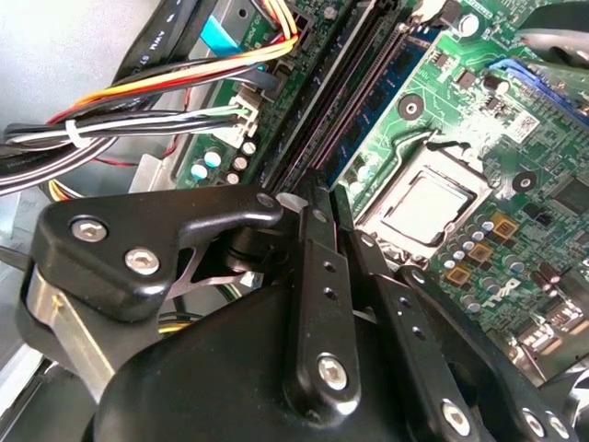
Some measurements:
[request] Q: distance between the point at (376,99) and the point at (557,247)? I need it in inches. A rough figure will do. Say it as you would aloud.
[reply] Six inches
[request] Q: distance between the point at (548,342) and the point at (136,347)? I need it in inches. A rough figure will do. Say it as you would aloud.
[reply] Ten inches
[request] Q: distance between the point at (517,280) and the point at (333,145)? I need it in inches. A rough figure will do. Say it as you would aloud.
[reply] Six inches
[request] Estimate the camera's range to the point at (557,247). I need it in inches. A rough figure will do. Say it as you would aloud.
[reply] Eight inches
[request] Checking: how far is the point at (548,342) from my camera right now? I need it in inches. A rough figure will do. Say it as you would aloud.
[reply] Nine inches
